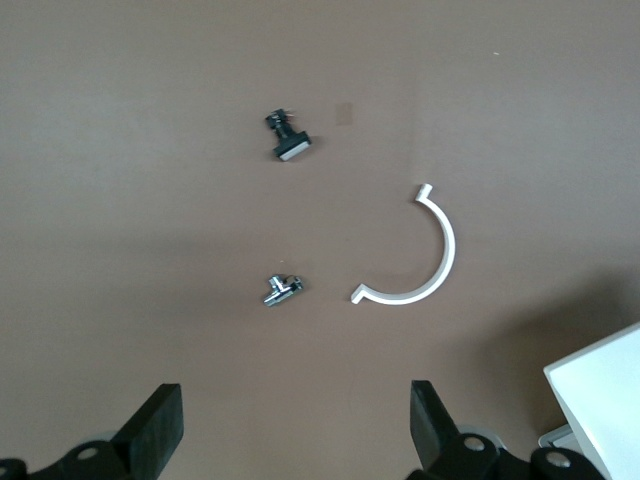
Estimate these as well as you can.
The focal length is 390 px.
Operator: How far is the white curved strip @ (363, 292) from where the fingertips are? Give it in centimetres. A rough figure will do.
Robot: Approximately 39cm.
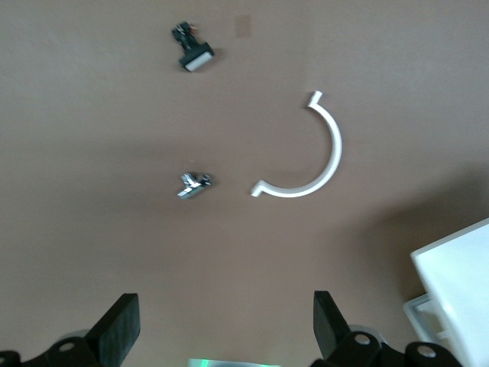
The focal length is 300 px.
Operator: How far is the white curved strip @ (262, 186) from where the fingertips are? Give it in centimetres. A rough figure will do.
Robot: Approximately 34cm.
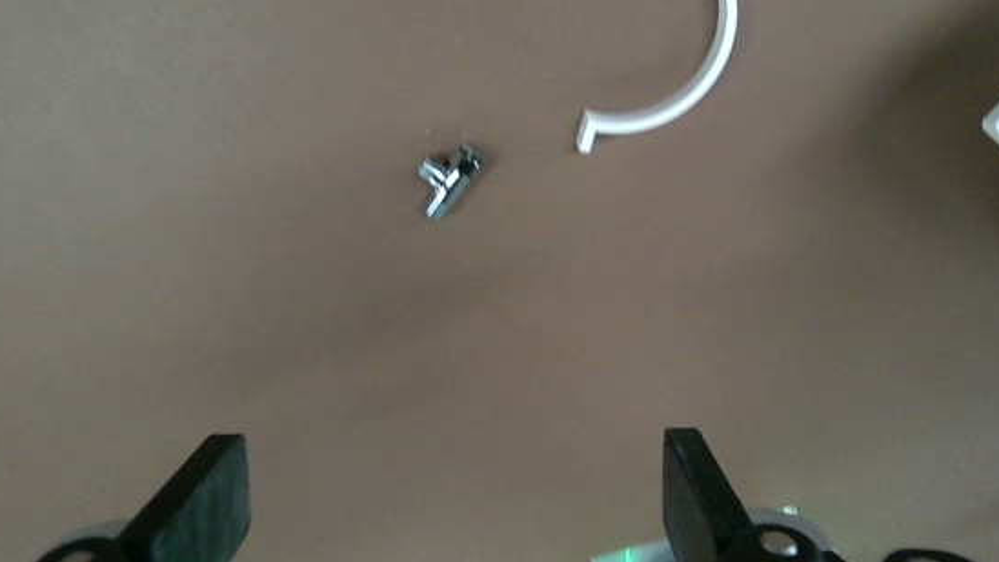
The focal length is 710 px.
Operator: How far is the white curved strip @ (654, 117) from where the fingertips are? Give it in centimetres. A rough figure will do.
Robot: Approximately 38cm.
